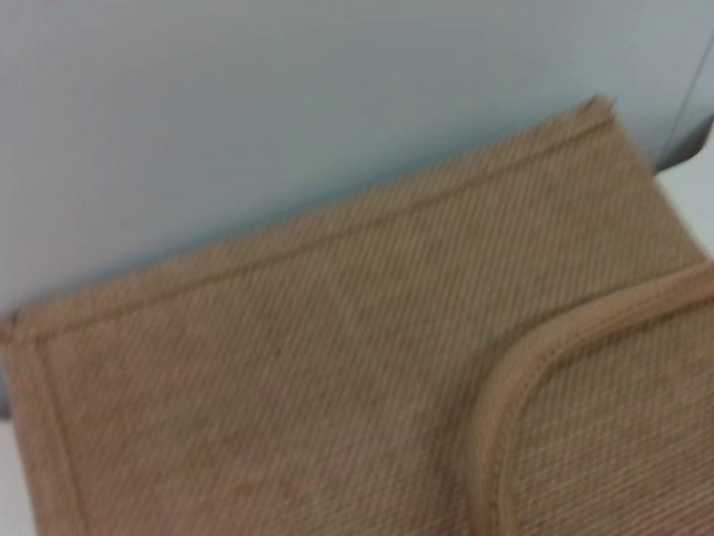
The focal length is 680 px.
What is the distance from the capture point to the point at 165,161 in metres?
0.233

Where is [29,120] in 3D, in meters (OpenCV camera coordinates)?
(-0.094, -0.044, 0.202)

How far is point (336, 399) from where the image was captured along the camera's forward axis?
0.235m

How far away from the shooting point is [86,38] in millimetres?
193

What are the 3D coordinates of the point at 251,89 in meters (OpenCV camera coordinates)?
(-0.033, -0.061, 0.231)

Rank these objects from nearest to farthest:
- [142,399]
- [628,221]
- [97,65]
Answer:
[97,65]
[142,399]
[628,221]

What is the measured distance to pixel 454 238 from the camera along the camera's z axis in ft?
0.879

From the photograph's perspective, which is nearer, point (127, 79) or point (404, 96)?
point (127, 79)

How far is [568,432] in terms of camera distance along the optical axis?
0.753 feet

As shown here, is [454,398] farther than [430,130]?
No

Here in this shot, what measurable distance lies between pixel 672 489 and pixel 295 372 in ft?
0.421

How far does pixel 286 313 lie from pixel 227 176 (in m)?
0.055

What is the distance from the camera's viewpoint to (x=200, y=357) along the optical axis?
0.792 ft

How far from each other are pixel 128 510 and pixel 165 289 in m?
0.079

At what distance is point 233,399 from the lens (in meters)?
0.234

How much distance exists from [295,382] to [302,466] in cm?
2.9

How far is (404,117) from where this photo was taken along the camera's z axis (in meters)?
0.272
